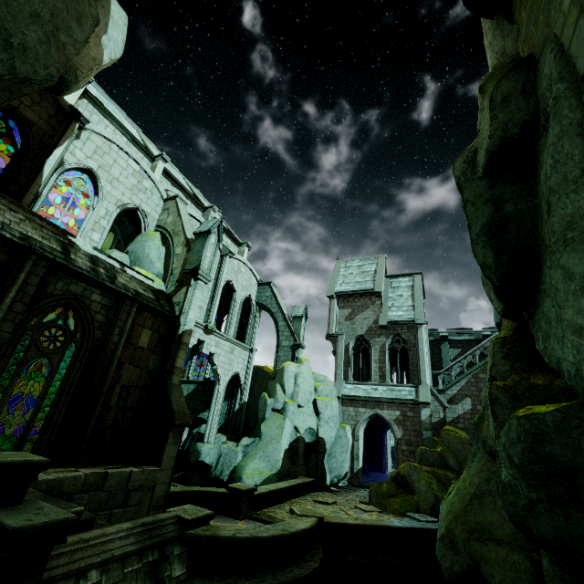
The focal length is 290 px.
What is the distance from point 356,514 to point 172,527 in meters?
9.99

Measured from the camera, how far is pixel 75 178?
45.9 ft

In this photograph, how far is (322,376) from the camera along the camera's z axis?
933 inches

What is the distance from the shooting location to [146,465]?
10633 millimetres

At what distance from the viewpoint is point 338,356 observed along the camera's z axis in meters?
26.8

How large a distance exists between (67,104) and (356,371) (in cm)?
2809

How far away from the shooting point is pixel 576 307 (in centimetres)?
510

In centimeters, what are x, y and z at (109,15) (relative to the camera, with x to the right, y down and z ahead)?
(-720, -1090, 1149)

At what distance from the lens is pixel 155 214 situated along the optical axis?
58.1 ft

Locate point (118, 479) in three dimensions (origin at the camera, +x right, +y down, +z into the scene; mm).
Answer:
(-5335, 5755, 8961)

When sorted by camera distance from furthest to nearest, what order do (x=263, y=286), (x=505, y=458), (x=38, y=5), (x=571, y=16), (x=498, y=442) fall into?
(x=263, y=286)
(x=38, y=5)
(x=571, y=16)
(x=498, y=442)
(x=505, y=458)

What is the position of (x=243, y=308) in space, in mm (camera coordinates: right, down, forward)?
(-4577, 1583, 27375)

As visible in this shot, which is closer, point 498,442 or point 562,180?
point 498,442

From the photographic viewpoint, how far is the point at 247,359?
2473 centimetres

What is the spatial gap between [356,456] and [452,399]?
8.62 m

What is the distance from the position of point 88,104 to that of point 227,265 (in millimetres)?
12979

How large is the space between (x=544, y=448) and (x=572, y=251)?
368 cm

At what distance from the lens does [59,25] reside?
7551 mm

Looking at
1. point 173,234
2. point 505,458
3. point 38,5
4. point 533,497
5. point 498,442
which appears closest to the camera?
point 533,497

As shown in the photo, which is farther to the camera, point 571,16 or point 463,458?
point 463,458

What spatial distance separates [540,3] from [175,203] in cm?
1690

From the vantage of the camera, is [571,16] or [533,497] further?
[571,16]

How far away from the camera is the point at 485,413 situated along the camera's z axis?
30.7 feet
